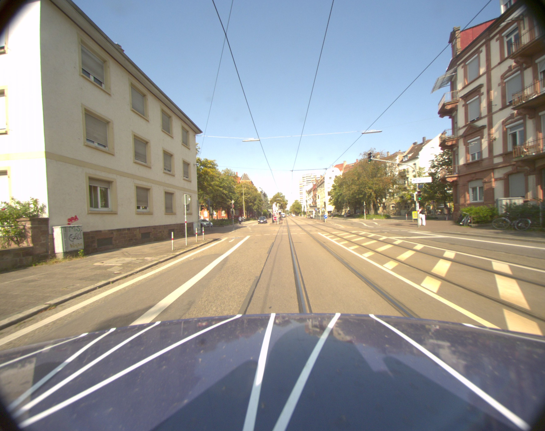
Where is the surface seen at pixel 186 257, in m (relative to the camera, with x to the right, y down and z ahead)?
(-4.04, 1.85, 8.92)

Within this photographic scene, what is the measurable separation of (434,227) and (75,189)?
76.4ft

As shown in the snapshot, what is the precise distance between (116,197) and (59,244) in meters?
3.48

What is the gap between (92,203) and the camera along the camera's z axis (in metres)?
9.06

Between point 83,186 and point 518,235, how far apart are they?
20932mm

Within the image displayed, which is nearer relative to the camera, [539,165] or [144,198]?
[144,198]

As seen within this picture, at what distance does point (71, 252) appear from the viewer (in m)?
7.40

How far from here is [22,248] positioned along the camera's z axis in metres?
6.50

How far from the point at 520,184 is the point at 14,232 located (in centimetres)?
2819

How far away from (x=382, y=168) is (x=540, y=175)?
23534mm

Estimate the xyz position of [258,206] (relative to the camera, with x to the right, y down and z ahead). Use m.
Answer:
(-5.29, -3.96, 68.66)

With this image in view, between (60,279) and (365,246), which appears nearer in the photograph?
(60,279)

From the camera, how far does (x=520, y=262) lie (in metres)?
5.60

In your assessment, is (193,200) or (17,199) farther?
(193,200)

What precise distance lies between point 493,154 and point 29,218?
2900 centimetres

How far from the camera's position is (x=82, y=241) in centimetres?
808

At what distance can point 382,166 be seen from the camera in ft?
117

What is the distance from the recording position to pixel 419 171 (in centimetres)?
5176

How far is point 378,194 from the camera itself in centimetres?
3699

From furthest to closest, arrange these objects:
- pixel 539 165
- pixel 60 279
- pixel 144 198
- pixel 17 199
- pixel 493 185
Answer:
pixel 493 185
pixel 539 165
pixel 144 198
pixel 17 199
pixel 60 279

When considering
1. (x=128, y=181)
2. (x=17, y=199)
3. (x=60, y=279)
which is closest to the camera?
(x=60, y=279)

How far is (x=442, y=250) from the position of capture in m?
7.40

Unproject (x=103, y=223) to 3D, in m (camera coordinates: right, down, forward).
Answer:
(-8.14, 0.27, 9.18)
